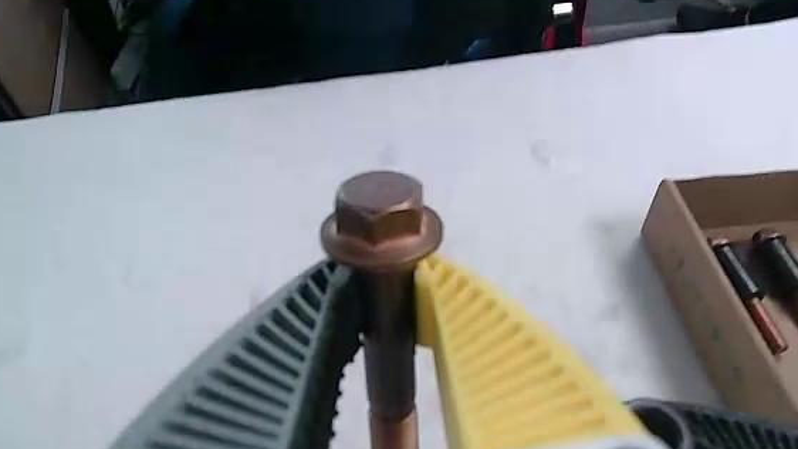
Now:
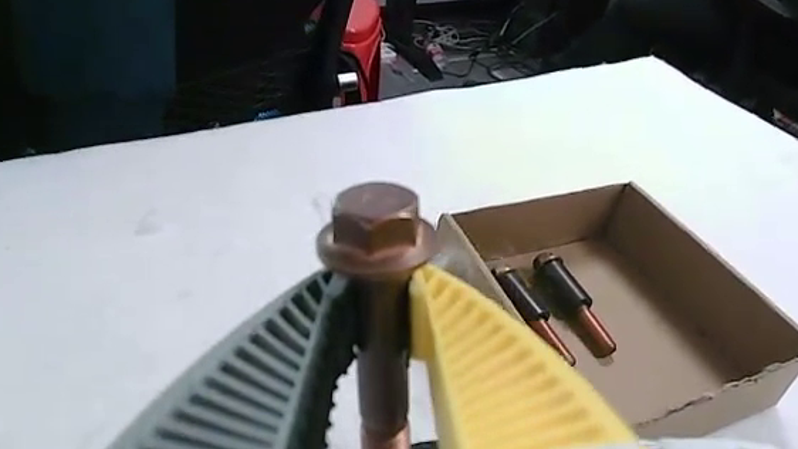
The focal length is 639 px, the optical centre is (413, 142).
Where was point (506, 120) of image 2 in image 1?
[737, 75]
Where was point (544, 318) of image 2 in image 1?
[758, 298]
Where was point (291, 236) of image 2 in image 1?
[511, 179]
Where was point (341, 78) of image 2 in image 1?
[556, 9]
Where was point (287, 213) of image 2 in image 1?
[507, 157]
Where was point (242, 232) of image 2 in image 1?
[467, 170]
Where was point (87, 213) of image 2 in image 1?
[340, 139]
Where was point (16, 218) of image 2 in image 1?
[286, 137]
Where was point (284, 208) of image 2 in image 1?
[505, 151]
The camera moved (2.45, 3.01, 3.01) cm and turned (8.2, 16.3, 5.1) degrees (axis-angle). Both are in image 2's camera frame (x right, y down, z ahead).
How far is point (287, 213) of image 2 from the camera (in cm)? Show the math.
Same point in image 1: (507, 157)
Lens distortion: small
With the camera's turn undone = (507, 157) rotated by (-8.2, -16.3, -5.1) degrees = (329, 249)
Parallax in x = 329 - 287 = 42 px
Pixels from centre = 329 - 413 = -84 px
Depth = (focal length * move right - pixels from centre * move ahead) / parallax = (639 * 2.45 - (-84) * 3.01) / 42 = (1565.55 - (-252.84)) / 42 = 1818.39 / 42 = 43.3 cm
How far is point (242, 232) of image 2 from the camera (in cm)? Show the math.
Same point in image 1: (467, 170)
Lens distortion: small
With the camera's turn undone = (467, 170) rotated by (-8.2, -16.3, -5.1) degrees = (289, 268)
Parallax in x = 289 - 242 = 47 px
Pixels from centre = 289 - 413 = -124 px
Depth = (focal length * move right - pixels from centre * move ahead) / parallax = (639 * 2.45 - (-124) * 3.01) / 47 = (1565.55 - (-373.24)) / 47 = 1938.79 / 47 = 41.3 cm
